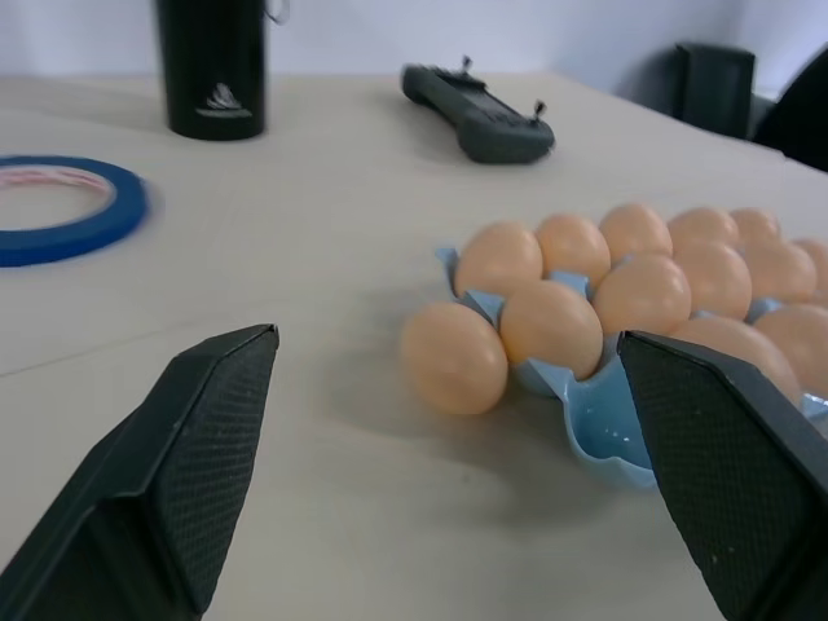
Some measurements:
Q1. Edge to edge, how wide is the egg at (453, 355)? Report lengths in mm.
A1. approx. 38 mm

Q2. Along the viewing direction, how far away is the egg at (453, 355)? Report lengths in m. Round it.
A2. approx. 0.18 m

